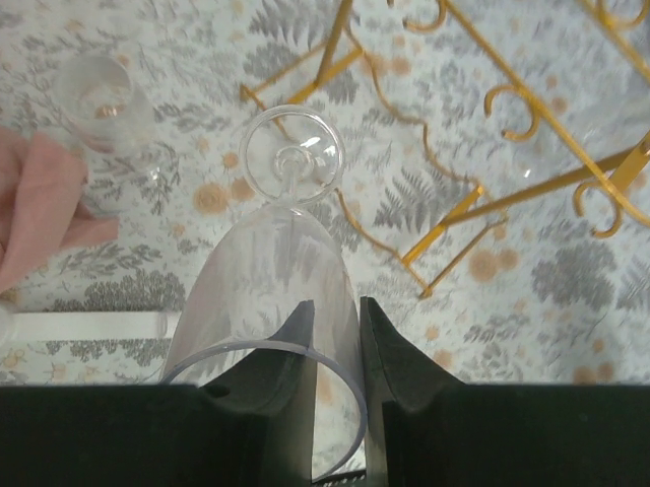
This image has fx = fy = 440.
Can you tell how far the point at (x=505, y=342) is from the camera?
Answer: 57.7cm
does the point at (x=286, y=63) exceed 100cm in distance from the camera
Answer: No
How far back from the lens is the point at (x=139, y=360)?
Answer: 48.8cm
Let me know the depth of the point at (x=411, y=241).
Answer: 57.1cm
Find the depth of the point at (x=268, y=68).
Answer: 56.8cm
I want to know how far the point at (x=500, y=194) is from the camera.
Answer: 60.9cm
Depth of the point at (x=143, y=258) from the viewer?
Answer: 50.5cm
Next, the distance between the point at (x=143, y=258) and the point at (x=505, y=342).
Answer: 47.1cm
